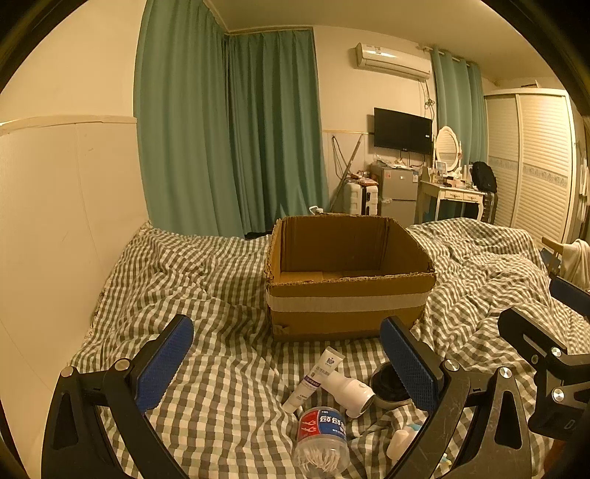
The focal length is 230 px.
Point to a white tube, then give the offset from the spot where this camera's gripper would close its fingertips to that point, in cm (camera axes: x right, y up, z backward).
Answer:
(315, 380), offset (4.0, -13.8, -14.0)

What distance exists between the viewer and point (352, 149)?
83.16 inches

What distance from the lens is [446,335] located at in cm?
32.4

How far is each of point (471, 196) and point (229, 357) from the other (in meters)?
2.626

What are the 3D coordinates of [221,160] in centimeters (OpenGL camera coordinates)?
(-56.8, 81.5, -183.3)

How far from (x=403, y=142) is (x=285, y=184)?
1.362 meters

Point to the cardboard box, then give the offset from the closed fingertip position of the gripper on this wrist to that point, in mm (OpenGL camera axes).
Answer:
(349,299), offset (90, -32, -181)

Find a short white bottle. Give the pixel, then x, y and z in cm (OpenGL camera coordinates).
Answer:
(349, 394), at (8.2, -18.5, -24.5)

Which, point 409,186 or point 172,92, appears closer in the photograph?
point 172,92

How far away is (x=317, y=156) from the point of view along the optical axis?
6.979 ft

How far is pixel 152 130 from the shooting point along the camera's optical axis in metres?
0.814

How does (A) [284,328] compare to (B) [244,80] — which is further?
(B) [244,80]

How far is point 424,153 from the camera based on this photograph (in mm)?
1994

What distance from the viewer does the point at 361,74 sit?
1.745m

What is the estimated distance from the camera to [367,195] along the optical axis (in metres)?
1.887

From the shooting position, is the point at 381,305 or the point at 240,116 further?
the point at 240,116

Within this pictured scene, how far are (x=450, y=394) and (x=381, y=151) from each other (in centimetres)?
251.0

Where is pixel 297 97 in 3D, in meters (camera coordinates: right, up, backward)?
(0.113, 1.559, -1.897)

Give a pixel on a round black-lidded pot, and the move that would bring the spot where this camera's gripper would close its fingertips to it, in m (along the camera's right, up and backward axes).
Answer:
[385,387], offset (0.135, -0.148, -0.115)

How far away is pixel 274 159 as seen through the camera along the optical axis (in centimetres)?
218.6

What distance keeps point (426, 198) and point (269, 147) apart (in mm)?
1755
